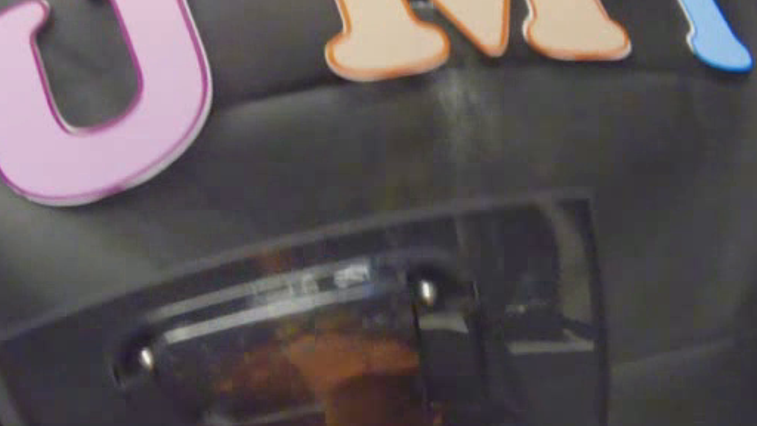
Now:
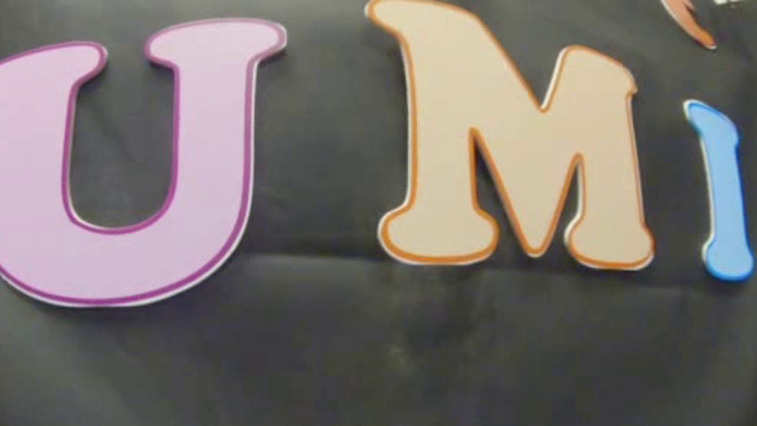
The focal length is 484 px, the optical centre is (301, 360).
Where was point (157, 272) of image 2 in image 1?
[151, 148]
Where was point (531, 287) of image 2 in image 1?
[506, 83]
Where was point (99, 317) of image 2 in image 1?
[116, 201]
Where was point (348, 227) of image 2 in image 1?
[301, 65]
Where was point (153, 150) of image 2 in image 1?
[114, 58]
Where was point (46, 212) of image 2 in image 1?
[45, 134]
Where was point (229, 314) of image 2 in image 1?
[224, 164]
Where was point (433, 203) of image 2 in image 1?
[371, 26]
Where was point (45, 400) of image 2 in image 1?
[92, 286]
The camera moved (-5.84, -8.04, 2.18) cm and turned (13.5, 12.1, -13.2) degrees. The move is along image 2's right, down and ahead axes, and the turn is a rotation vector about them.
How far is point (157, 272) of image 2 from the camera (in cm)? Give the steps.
In image 1: (151, 148)
Lens distortion: too large to triangulate
Estimated depth: about 38.2 cm
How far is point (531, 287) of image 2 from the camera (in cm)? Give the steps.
In image 1: (506, 83)
Lens distortion: too large to triangulate
Estimated depth: about 39.9 cm
